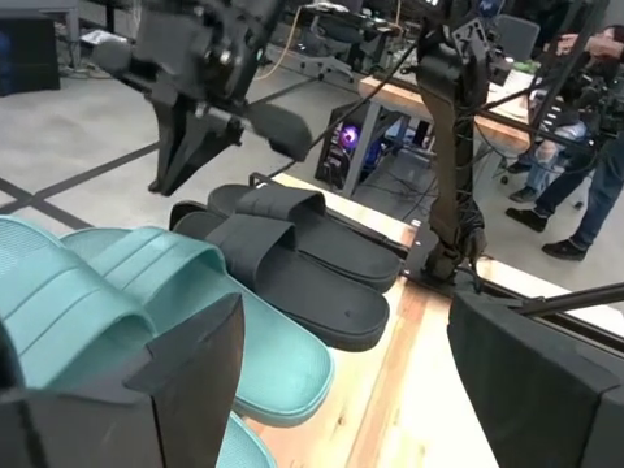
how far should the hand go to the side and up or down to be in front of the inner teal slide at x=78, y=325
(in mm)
Left by 140 millimetres, down by 70 millimetres
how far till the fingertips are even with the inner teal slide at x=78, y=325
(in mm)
105 millimetres
